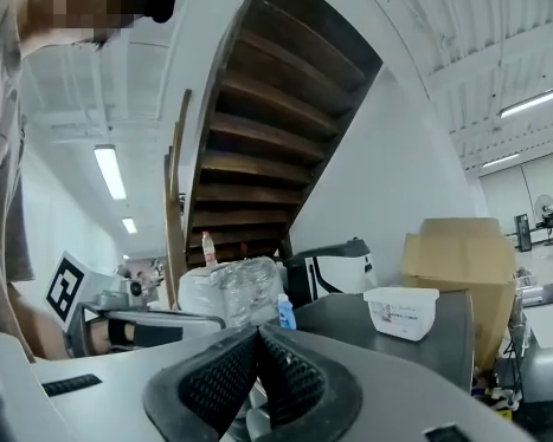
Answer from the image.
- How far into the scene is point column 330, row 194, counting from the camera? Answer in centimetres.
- About 178.7 cm.
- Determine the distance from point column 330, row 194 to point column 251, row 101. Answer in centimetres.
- About 113.4 cm.
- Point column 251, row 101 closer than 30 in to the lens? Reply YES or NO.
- NO.
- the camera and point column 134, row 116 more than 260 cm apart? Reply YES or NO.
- NO.
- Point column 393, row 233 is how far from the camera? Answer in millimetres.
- About 1370 mm.
